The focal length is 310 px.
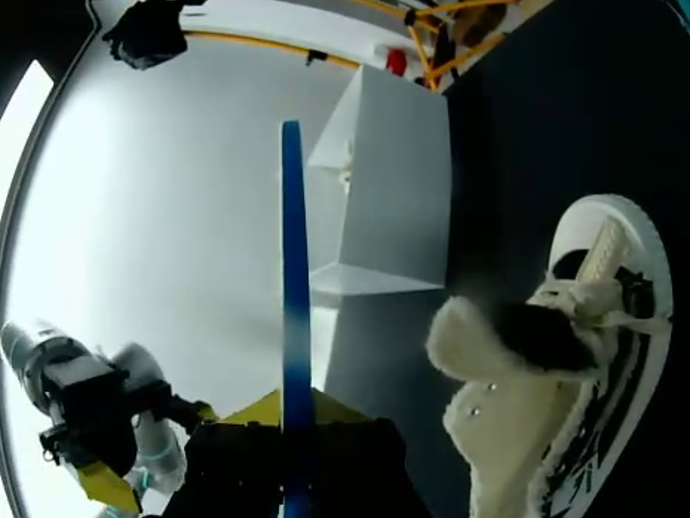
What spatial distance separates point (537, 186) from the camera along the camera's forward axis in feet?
0.818

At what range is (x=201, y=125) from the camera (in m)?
1.486

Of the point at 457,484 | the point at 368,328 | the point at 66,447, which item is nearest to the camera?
the point at 66,447

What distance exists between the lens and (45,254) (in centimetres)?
111.7

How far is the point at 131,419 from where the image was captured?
8.27 inches

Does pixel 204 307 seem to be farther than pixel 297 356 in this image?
Yes

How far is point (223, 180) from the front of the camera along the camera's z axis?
1.502 m

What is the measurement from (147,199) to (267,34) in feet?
4.655

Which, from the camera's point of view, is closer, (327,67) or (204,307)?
(204,307)

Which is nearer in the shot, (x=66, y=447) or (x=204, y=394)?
(x=66, y=447)

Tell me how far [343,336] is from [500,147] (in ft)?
1.637

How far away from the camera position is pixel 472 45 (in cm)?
140.2

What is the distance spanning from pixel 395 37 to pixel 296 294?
224.3cm

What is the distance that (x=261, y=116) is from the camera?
160.7 cm

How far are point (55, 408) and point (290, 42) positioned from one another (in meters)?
2.361

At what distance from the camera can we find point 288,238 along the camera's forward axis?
0.101 metres

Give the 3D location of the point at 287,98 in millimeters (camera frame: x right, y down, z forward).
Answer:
(-310, -955, 1669)

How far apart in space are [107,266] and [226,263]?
0.642 metres

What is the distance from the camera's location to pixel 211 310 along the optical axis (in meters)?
1.427

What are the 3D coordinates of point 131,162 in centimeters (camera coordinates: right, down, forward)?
(-111.1, -54.4, 133.7)

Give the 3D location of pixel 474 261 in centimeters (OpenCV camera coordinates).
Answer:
(14.4, 0.1, 32.9)

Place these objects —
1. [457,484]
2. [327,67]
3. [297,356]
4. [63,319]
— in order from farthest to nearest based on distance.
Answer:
[327,67]
[63,319]
[457,484]
[297,356]

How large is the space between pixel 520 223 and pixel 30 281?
2040 mm
